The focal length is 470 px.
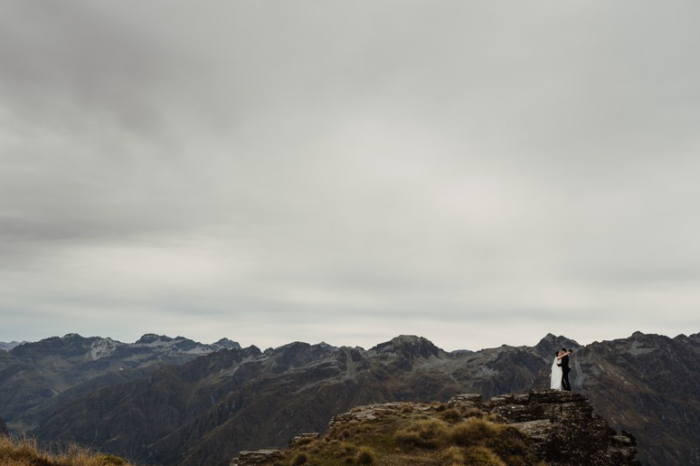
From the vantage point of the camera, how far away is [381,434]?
115 feet

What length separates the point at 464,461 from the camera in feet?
91.6

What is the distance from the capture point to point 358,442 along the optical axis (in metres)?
33.6

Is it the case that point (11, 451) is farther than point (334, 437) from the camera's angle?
No

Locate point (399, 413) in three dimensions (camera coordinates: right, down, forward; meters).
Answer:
(3.89, 15.32, 41.18)

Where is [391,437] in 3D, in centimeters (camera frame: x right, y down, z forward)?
(263, 1427, 3391)

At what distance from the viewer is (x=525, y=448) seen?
3058cm

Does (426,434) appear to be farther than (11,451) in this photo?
Yes

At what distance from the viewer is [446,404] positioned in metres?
44.3

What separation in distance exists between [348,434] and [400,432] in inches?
164

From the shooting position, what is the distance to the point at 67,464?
49.0 feet

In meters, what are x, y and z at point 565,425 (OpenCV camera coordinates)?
(13.29, 12.20, 31.60)

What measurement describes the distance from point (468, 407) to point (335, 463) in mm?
14544

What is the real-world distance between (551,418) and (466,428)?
19.2 ft

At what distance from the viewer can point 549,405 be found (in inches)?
1410

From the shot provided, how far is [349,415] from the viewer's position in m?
42.0

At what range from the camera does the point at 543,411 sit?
35435 mm

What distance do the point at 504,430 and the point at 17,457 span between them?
27491 mm

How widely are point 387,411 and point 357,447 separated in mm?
10868

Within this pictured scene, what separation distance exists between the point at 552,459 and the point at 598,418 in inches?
238
